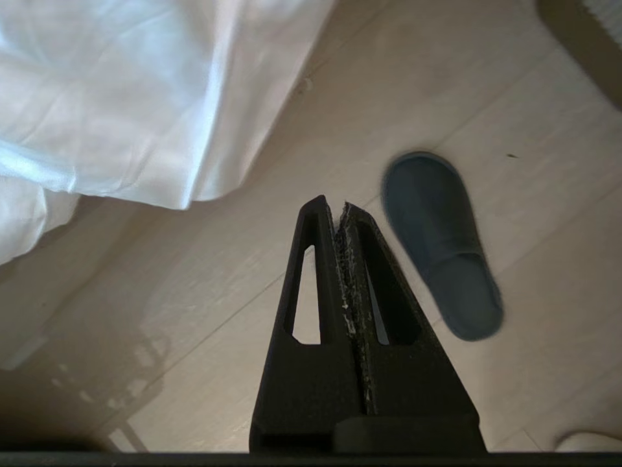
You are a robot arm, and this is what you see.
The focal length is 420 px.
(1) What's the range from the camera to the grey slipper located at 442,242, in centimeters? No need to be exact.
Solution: 56 cm.
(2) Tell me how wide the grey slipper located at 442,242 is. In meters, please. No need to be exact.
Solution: 0.10 m.
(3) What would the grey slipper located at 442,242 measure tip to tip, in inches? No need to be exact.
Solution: 11 in.
